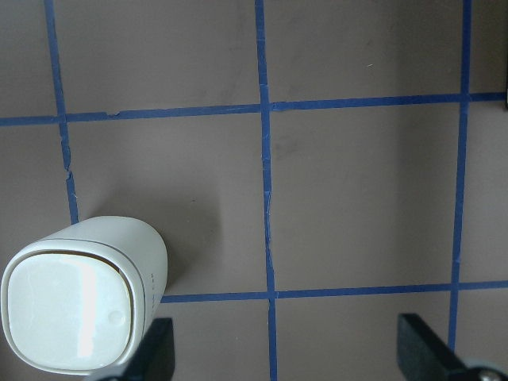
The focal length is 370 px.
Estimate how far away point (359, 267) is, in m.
0.470
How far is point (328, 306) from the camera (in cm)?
48.0
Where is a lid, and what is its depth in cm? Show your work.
Location: (69, 301)
Edge pixels: (8, 311), (130, 311)
Size in pixels = 130 - 8 = 122 px
Real size: about 11.3 cm
Depth = focal length * real size / size in pixels = 370 * 11.3 / 122 = 34.3 cm
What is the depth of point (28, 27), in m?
0.417
